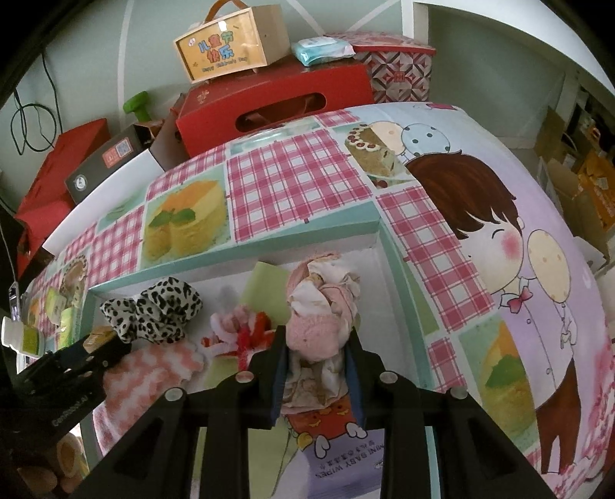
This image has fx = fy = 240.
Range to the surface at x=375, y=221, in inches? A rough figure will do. 6
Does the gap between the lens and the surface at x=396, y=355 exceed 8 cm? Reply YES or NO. YES
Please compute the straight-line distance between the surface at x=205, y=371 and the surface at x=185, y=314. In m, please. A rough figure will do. 0.04
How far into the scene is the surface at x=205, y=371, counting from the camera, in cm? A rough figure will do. 14
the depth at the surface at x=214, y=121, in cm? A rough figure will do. 29
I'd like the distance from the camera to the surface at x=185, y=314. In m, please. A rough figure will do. 0.13
